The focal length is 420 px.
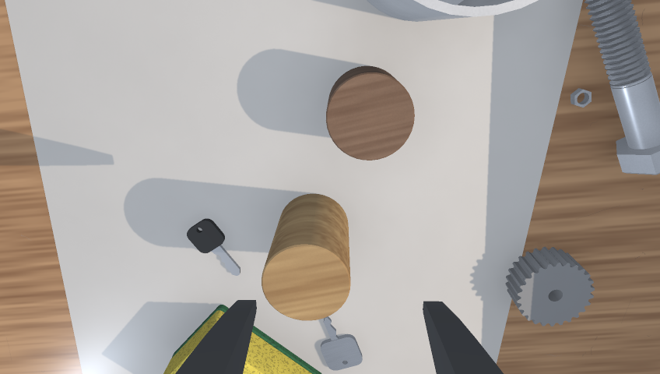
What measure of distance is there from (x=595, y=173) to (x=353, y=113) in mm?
169

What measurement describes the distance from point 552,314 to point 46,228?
13.93 inches

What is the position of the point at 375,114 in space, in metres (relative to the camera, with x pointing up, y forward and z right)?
(0.038, 0.219, 0.024)

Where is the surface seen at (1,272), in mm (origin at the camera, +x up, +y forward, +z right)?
(-62, 307, -241)

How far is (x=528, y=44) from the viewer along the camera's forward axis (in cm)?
24.3

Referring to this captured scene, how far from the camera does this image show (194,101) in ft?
0.852

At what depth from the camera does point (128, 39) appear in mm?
248

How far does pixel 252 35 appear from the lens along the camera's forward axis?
0.245 meters

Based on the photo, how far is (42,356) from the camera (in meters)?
0.334

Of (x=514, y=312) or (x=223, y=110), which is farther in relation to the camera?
(x=514, y=312)

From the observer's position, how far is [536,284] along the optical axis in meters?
0.275

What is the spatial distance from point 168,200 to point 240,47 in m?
0.113

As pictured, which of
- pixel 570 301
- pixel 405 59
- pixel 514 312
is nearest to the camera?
pixel 405 59

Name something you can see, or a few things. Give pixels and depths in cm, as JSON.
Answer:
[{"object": "gear", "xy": [549, 286], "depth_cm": 27.6}, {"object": "bolt", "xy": [629, 84], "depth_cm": 22.7}, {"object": "nut", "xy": [585, 100], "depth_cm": 25.2}, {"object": "key", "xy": [212, 242], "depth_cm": 29.0}, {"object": "cylinder", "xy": [309, 259], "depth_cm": 21.6}]

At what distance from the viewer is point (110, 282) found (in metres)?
0.308

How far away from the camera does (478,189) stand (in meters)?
0.276

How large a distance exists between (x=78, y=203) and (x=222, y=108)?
0.123 m

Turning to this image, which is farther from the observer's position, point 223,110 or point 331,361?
point 331,361
